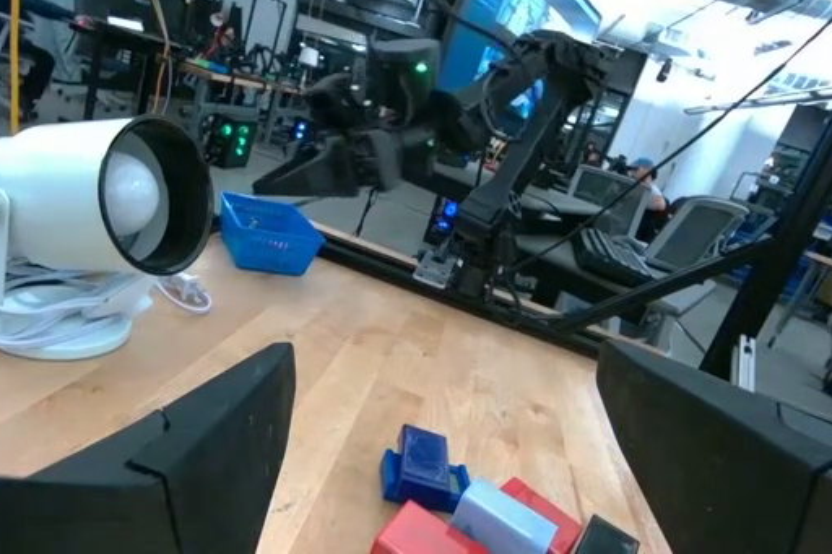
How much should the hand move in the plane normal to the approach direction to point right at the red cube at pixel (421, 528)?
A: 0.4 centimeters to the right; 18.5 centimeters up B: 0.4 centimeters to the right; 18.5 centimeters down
B

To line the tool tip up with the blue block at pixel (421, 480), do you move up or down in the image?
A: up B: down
B

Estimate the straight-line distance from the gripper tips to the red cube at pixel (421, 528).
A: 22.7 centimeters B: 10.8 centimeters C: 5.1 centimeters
A

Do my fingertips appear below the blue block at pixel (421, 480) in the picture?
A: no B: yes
A

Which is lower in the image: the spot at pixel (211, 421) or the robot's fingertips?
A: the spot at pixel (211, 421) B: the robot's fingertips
A

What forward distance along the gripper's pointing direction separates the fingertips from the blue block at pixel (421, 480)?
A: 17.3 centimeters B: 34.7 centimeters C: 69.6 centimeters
A

